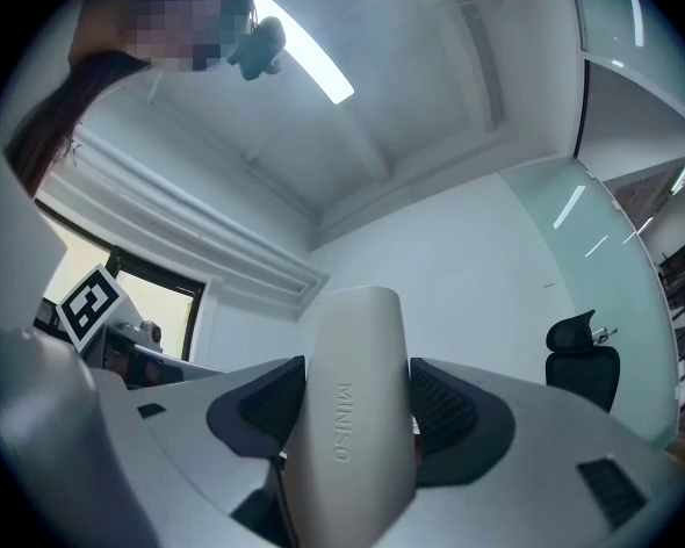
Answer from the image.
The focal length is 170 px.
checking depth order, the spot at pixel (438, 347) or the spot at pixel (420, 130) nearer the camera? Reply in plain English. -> In this photo, of the spot at pixel (438, 347) and the spot at pixel (420, 130), the one closer to the camera is the spot at pixel (438, 347).
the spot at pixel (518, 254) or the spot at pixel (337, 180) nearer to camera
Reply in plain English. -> Of the spot at pixel (518, 254) and the spot at pixel (337, 180), the one in front from the camera's view is the spot at pixel (518, 254).
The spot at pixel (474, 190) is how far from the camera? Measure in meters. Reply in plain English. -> In camera coordinates, the spot at pixel (474, 190) has a depth of 1.41 m.
